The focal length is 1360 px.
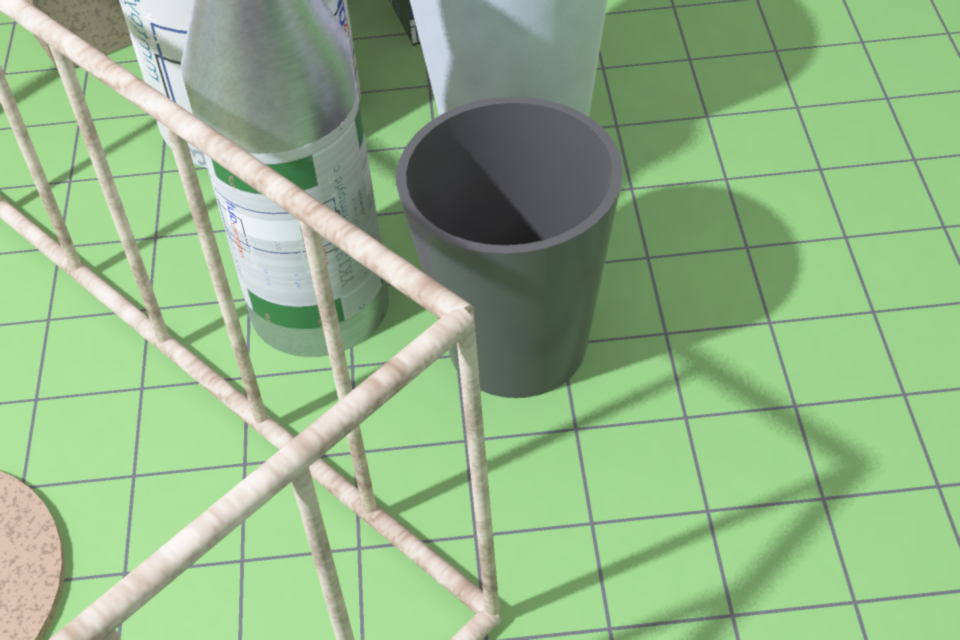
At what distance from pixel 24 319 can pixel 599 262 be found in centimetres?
21.2

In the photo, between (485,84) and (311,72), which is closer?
(311,72)

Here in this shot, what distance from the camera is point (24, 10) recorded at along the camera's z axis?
0.369 metres

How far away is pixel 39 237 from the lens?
49.8cm

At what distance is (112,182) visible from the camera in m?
0.407

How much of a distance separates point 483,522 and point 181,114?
0.422 ft

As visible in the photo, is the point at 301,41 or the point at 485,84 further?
the point at 485,84

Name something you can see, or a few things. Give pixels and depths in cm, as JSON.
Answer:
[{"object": "cup", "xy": [515, 199], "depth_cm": 44.6}]

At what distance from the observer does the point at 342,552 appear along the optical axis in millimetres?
413

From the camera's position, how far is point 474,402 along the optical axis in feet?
1.023

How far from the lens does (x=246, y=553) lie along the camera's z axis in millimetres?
414

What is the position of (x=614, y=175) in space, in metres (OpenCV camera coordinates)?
(0.039, -0.042, 0.398)

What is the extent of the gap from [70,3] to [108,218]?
10.2 centimetres

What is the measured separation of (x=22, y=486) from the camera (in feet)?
1.412

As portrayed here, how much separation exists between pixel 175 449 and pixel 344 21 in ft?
0.569

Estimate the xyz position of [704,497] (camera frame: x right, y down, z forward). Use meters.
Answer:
(0.069, 0.055, 0.419)

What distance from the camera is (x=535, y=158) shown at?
1.424 feet

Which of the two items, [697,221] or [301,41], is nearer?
[301,41]
